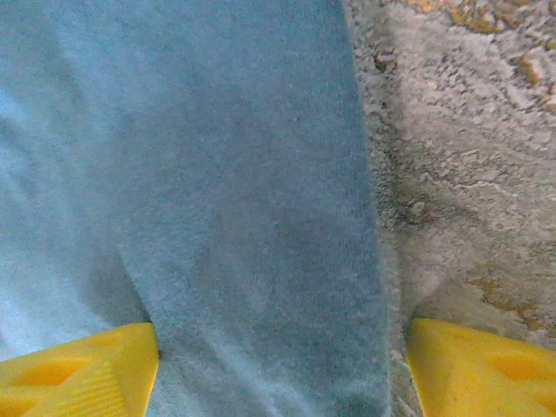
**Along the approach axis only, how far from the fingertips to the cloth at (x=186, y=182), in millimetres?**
~18 millimetres.

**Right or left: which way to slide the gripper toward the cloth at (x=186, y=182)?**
Left.

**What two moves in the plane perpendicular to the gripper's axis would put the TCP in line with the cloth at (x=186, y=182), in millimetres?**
Left by 26 millimetres; up by 39 millimetres.

